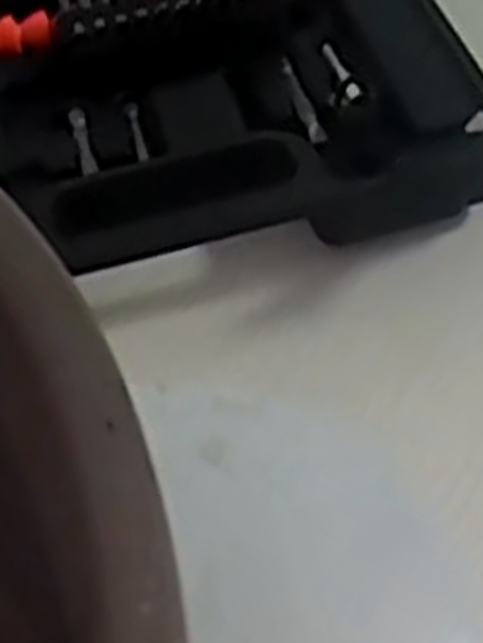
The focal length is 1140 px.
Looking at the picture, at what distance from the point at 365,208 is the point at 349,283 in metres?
0.028

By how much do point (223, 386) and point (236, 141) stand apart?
0.080 meters

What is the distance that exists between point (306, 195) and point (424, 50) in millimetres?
76

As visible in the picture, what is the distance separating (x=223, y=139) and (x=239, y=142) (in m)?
0.012

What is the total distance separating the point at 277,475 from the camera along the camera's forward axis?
11.5 cm

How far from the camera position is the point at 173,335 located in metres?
0.362

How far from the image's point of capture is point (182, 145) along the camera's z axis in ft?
1.275

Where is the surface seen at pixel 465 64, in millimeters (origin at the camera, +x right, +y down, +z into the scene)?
(72, -83, 386)

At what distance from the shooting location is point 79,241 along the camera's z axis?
352 millimetres

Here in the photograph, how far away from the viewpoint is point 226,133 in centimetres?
38.5

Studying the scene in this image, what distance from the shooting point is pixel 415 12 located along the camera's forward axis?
40.7 centimetres

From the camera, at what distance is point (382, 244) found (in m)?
0.368

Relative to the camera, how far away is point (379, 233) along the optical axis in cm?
36.4

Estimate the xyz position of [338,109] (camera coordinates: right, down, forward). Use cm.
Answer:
(3.2, -7.1, 39.5)

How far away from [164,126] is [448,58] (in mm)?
97

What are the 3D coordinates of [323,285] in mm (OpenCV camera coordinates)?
(26, -11, 372)

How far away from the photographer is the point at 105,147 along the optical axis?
407 millimetres
